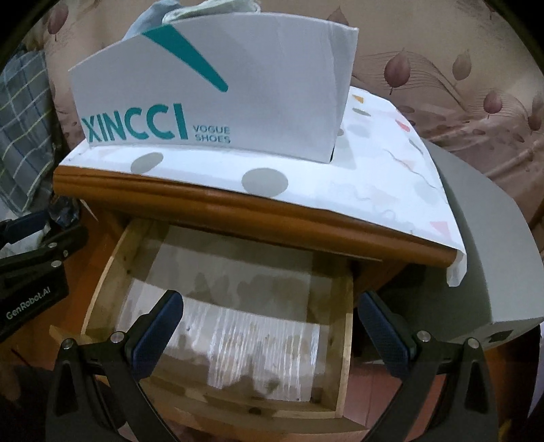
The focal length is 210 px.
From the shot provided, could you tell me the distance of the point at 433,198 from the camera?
152mm

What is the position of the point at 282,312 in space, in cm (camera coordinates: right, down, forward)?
(1.7, 12.5, 30.3)

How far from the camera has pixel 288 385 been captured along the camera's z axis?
0.24m

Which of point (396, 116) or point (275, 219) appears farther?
point (396, 116)

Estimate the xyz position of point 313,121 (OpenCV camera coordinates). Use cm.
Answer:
(3.0, -7.9, 13.5)

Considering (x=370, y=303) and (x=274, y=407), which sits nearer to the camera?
(x=370, y=303)

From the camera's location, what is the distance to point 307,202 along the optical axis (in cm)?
13.0

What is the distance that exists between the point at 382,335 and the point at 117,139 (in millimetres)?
277

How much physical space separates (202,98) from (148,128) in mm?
69

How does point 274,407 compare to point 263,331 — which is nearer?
point 274,407

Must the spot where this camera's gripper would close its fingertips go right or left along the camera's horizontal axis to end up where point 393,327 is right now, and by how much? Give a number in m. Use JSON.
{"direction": "right", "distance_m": 0.049}

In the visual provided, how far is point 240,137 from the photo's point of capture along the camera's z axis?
154 millimetres

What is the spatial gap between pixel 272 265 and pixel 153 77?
1.023 feet

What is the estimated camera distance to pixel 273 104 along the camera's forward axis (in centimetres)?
12.8

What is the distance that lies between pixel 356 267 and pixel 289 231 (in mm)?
186

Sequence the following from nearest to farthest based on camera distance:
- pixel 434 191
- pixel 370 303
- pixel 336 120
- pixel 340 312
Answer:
pixel 370 303 < pixel 336 120 < pixel 434 191 < pixel 340 312

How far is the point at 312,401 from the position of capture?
0.22 metres

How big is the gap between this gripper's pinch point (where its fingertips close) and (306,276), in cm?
22.4

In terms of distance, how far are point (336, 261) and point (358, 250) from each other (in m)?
0.20

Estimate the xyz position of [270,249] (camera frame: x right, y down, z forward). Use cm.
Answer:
(-0.2, 3.2, 36.7)

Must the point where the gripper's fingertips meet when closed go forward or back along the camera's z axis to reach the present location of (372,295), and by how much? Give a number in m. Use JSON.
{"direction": "back", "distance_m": 0.036}

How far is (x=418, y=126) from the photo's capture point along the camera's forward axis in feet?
1.26

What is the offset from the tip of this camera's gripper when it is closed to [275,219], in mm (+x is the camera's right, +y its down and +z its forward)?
(2, -44, 8)

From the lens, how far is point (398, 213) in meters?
0.13

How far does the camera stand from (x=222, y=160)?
6.01 inches

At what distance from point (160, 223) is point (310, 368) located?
36.6 centimetres

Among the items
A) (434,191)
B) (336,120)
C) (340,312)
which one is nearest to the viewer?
(336,120)
